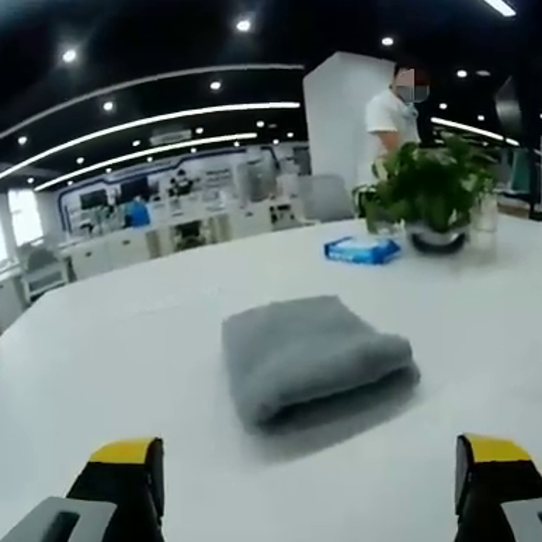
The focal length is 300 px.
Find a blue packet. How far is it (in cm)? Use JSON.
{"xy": [361, 247], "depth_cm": 67.7}
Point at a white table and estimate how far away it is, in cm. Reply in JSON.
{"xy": [110, 351], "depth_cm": 40.4}
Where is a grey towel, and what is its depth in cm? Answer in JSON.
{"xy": [318, 357], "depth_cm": 25.9}
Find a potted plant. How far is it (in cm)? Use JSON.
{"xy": [433, 190], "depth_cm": 60.3}
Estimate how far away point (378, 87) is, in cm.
282.9
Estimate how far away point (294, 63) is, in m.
3.168
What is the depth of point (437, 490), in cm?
17.1
